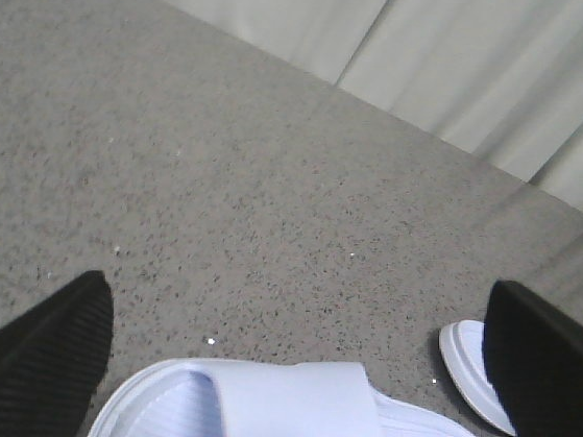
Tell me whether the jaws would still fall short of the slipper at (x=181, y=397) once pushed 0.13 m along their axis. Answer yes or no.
no
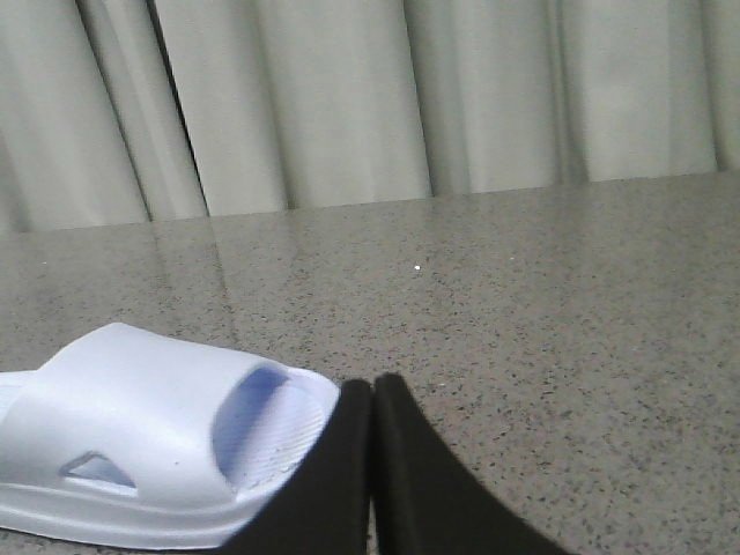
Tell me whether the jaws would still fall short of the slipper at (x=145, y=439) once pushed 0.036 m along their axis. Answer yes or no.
yes
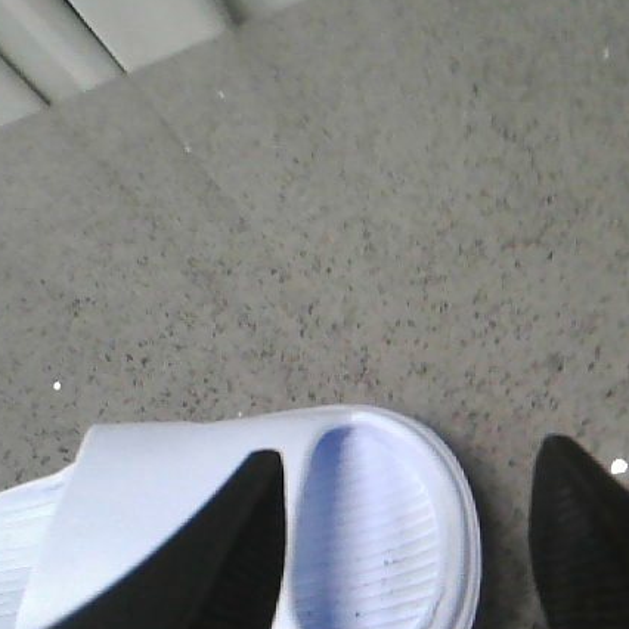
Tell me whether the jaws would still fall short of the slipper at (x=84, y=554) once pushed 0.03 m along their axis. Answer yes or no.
yes
